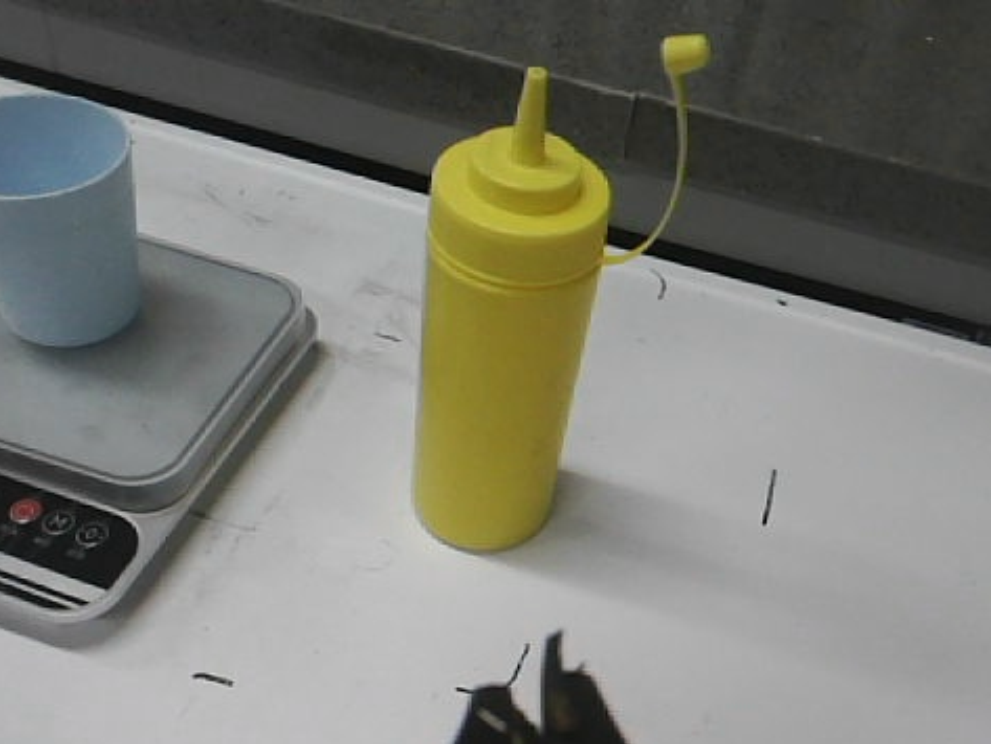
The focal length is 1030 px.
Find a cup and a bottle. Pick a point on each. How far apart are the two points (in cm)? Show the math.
Cup: at (40, 216), depth: about 38.8 cm
Bottle: at (503, 346), depth: about 36.0 cm
Gap in the image plane: about 18.0 cm
Depth gap = 38.8 - 36.0 = 2.8 cm
Distance = sqrt(gap in the image plane^2 + depth gap^2) = sqrt(18.0^2 + 2.8^2) = 18.2 cm
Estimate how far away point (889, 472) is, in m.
0.514
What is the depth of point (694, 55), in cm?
29.8
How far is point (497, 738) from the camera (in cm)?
9.7
